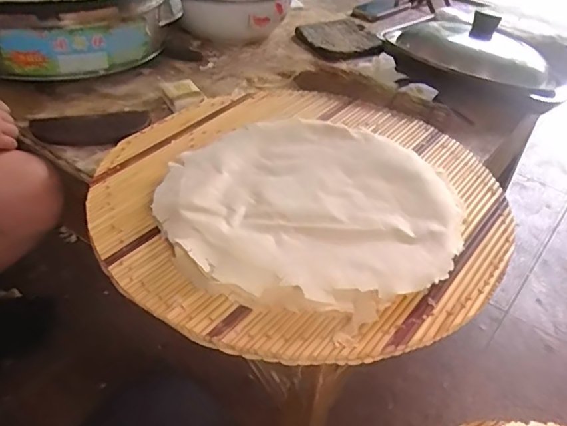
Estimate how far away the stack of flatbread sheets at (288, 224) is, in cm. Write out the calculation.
Edge pixels: (165, 174), (458, 253)
Real size ≈ 37.9 cm
Size in pixels = √((458 - 165)² + (253 - 174)²) = 303 px
Focal length ≈ 510 px
Depth = focal length × real size / size in pixels = 510 × 37.9 / 303 = 63.8 cm
